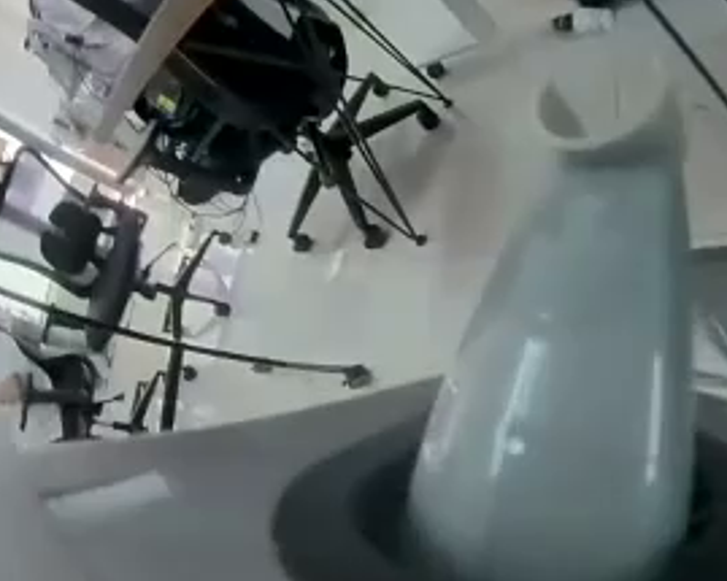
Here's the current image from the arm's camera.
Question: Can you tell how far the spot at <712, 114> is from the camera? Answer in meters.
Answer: ~0.5m

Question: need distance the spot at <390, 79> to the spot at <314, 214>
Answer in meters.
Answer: ~0.6m

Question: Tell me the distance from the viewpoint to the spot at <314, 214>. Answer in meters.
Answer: ~1.5m

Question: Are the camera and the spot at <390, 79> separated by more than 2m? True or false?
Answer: false

